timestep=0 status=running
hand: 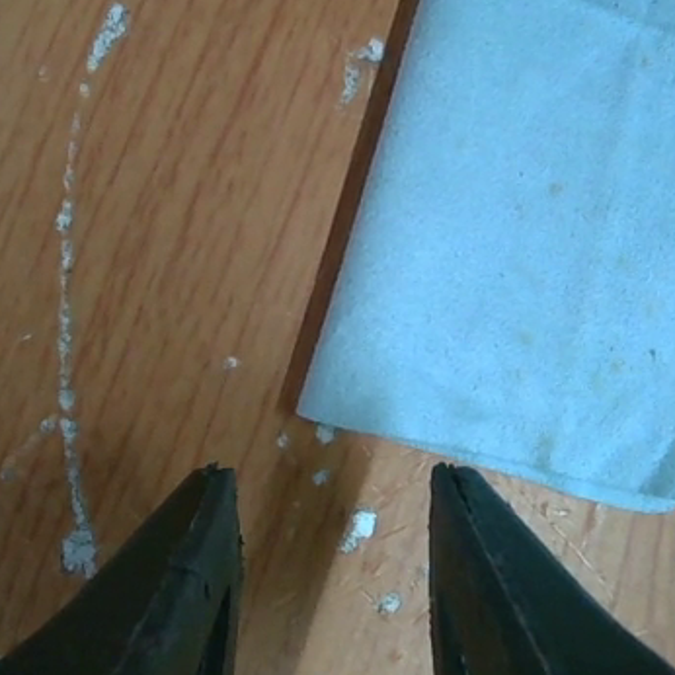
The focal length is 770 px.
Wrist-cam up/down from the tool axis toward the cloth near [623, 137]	up
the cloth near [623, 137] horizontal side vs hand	right
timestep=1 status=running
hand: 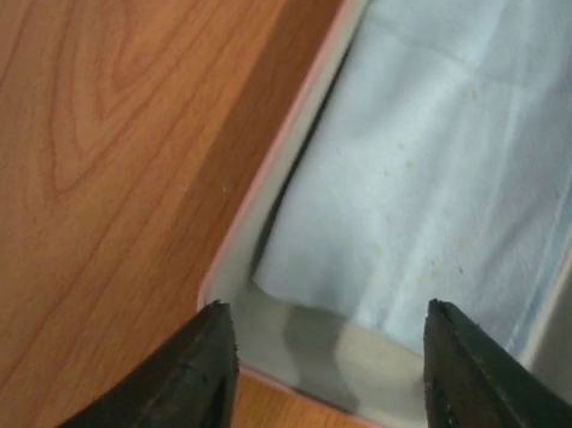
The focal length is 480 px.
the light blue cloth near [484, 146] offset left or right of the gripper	right: 4.0 cm
